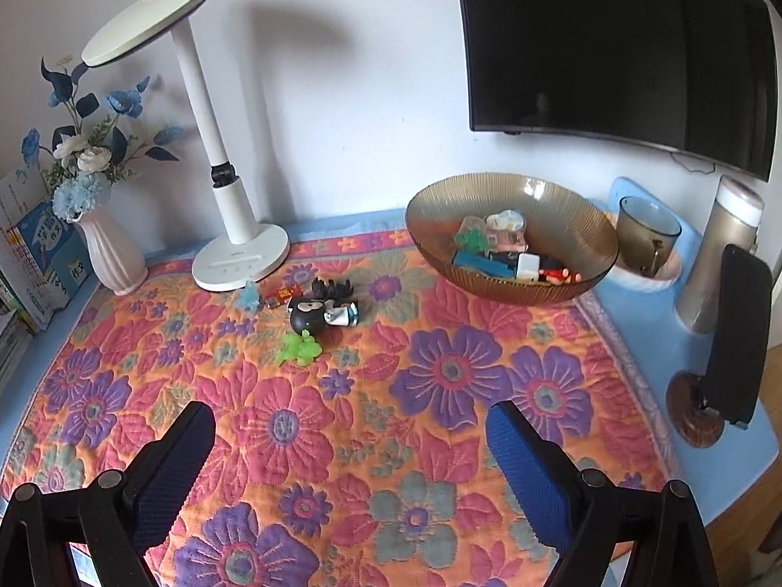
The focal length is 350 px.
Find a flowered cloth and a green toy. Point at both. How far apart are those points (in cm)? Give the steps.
Flowered cloth: at (351, 499), depth ≈ 23.6 cm
Green toy: at (302, 349), depth ≈ 34.3 cm
Gap in the image plane ≈ 11.5 cm
Depth gap = 34.3 - 23.6 = 10.7 cm
Total distance = √(gap in the image plane² + depth gap²) = √(11.5² + 10.7²) = 15.7 cm
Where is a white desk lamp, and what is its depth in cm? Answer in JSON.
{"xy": [251, 250], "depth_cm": 50.1}
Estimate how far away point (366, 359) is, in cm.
33.9
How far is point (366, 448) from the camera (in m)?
0.267
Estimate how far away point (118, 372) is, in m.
0.369
